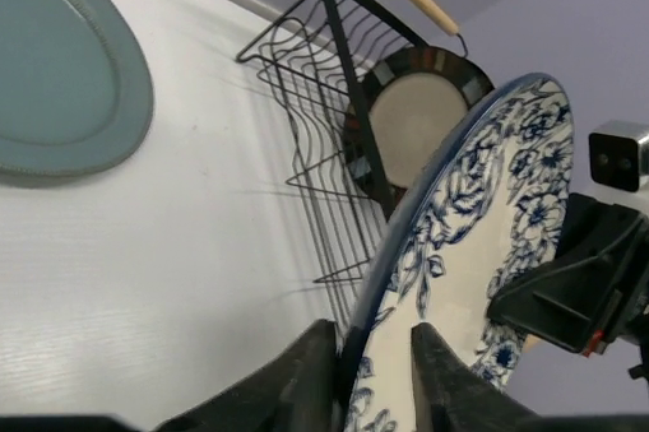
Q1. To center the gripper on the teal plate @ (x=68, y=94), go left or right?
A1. left

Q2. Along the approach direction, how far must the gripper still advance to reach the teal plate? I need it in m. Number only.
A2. 0.266

